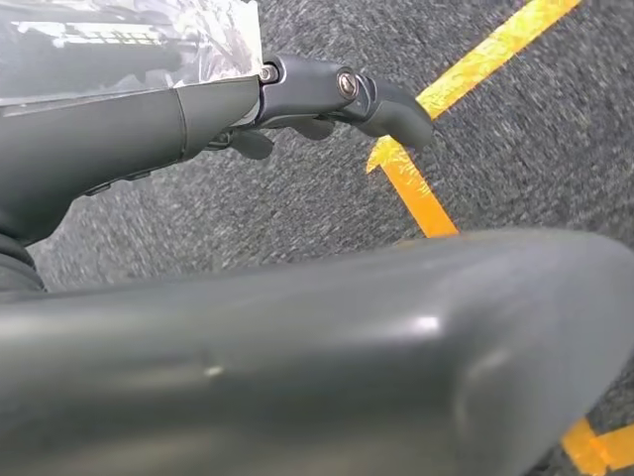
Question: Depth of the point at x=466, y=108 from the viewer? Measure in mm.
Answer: Around 427 millimetres.

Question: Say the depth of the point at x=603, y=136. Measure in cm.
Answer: It's roughly 37.9 centimetres from the lens.

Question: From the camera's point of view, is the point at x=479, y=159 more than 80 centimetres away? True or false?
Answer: False

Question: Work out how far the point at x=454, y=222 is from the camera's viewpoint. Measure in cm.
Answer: It's about 43.7 centimetres away.

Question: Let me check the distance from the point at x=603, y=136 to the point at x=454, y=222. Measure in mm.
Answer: Approximately 149 millimetres.

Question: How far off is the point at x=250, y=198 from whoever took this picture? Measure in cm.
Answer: Looks like 54.1 centimetres.

